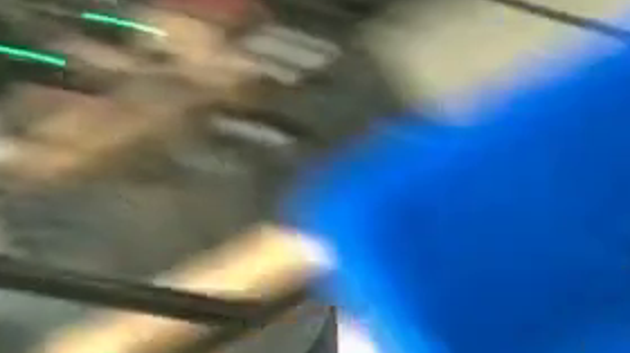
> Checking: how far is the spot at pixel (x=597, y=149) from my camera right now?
Approx. 15.7 inches
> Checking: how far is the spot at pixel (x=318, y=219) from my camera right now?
Approx. 14.8 inches
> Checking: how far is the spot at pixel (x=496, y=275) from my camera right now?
Approx. 16.1 inches
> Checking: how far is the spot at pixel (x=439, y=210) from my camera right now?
Approx. 15.4 inches
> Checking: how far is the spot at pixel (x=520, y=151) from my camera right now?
Approx. 15.3 inches
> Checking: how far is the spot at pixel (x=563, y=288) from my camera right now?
Approx. 16.5 inches
